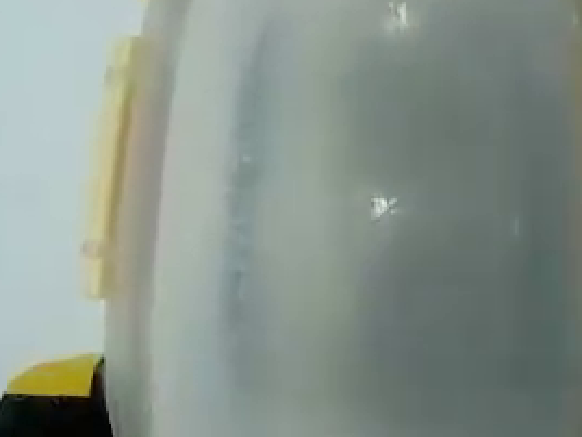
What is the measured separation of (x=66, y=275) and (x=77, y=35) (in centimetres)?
11.8

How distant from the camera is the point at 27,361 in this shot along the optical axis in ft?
0.65

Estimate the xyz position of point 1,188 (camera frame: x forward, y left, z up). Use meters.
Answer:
(0.213, 0.158, 0.009)

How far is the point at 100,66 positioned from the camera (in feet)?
0.65

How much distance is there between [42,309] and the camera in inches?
7.71

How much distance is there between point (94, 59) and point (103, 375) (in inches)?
6.26

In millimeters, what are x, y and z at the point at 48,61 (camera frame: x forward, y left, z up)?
(211, 133, 76)

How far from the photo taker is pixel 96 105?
0.20 m

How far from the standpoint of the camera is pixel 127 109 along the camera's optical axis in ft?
0.35

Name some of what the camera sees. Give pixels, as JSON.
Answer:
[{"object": "container", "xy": [368, 211]}]

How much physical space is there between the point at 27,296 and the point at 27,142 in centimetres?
7.6

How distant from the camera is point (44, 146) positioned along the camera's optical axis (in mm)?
205

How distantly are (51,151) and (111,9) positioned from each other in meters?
0.07

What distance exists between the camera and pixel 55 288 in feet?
0.64

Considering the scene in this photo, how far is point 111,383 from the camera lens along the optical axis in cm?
9.8
